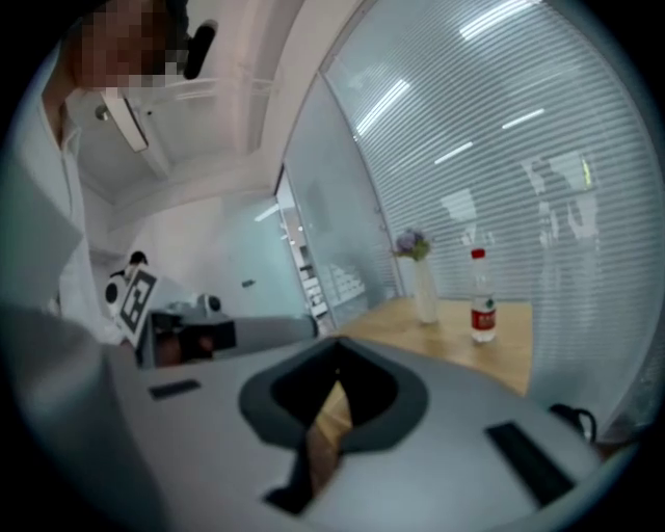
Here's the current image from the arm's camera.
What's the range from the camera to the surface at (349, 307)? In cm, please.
about 128.2 cm
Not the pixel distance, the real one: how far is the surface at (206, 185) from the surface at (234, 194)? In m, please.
about 0.583 m
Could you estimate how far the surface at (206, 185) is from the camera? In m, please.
about 2.018 m
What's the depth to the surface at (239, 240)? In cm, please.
about 208.0 cm
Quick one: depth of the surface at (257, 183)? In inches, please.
about 93.4 in
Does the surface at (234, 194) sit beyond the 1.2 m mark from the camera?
yes
